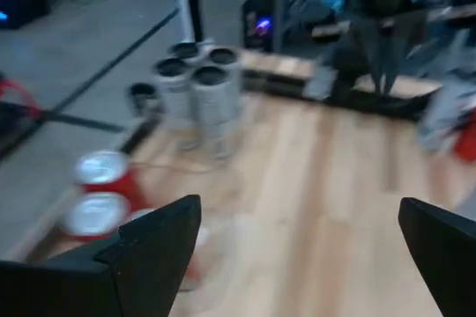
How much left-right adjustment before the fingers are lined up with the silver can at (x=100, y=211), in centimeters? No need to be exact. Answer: Estimate: 20 centimeters to the left.
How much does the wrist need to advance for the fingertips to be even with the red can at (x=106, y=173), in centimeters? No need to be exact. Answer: 21 centimeters ahead.
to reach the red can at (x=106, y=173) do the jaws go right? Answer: No.
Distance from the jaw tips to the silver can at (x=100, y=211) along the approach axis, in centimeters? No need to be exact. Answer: The silver can at (x=100, y=211) is 17 centimeters ahead.
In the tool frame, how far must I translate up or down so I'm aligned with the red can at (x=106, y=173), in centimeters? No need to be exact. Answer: Move the gripper 7 centimeters down.
